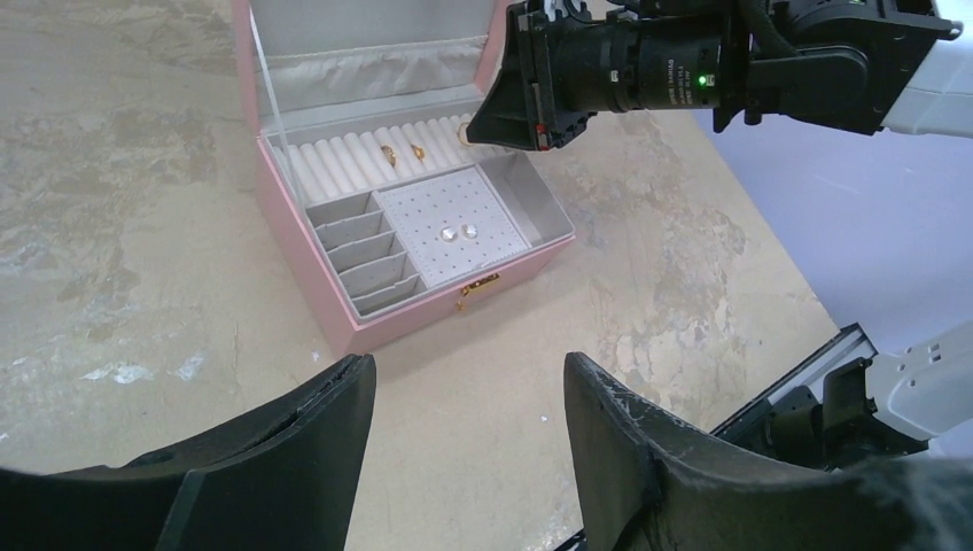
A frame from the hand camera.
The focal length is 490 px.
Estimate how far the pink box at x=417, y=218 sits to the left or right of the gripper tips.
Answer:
left 55 mm
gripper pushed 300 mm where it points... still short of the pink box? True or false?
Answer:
false
